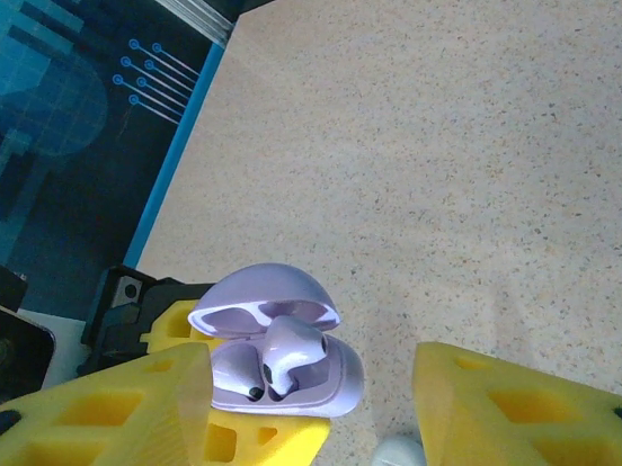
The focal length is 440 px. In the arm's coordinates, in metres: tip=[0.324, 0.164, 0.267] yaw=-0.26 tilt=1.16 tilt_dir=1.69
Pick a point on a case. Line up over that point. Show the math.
Case: at (314, 382)
Where the gripper would land: (599, 432)
Gap right in the image ≈ -0.018 m
Gap up in the image ≈ 0.001 m
Image right, in the arm's axes = (cos(yaw), sin(yaw)) = (cos(-0.26), sin(-0.26)) = (0.966, -0.257)
Image up, in the arm's axes = (-sin(yaw), cos(yaw)) = (0.257, 0.966)
Move = gap right × image right + gap up × image up = -0.018 × (0.966, -0.257) + 0.001 × (0.257, 0.966) = (-0.017, 0.006) m
New position = tip + move = (0.324, 0.164) + (-0.017, 0.006) = (0.307, 0.170) m
Length of the move = √((-0.017)² + 0.006²) = 0.018 m
Lined up already (within 0.02 m)? 0.018 < 0.02, so yes
